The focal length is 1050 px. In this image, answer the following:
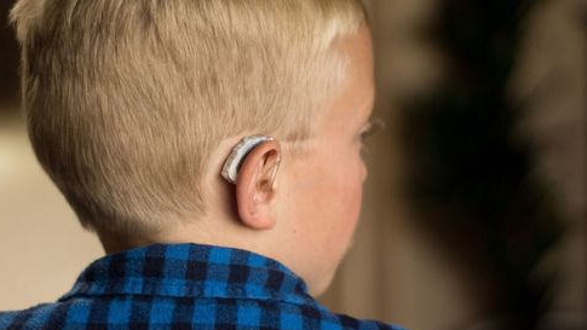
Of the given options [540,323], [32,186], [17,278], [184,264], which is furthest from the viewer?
[32,186]

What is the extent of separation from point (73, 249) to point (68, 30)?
3.19m

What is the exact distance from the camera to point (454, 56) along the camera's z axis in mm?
2431

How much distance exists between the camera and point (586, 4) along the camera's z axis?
8.56 feet

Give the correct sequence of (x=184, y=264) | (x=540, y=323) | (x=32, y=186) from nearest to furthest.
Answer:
(x=184, y=264) → (x=540, y=323) → (x=32, y=186)

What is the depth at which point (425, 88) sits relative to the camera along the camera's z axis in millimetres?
2481

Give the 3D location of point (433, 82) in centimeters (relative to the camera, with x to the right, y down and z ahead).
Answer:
(33, -19, 248)

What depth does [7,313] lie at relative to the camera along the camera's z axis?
85 centimetres

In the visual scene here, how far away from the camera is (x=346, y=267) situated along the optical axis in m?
2.66

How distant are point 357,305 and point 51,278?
1.39m

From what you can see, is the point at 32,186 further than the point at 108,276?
Yes

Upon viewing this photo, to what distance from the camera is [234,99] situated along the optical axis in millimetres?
846

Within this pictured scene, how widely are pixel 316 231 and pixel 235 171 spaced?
116mm

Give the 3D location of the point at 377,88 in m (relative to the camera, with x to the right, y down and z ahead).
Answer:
(0.20, -0.18, 2.49)

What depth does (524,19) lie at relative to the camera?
2.38 m

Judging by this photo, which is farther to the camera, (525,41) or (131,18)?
(525,41)

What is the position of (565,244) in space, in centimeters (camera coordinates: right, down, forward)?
(68, 20, 266)

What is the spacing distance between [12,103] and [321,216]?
658 centimetres

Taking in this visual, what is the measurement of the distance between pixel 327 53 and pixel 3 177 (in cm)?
457

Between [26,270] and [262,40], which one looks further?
[26,270]

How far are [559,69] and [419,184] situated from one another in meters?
0.48

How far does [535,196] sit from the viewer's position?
2409 millimetres

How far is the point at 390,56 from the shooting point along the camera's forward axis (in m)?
2.47
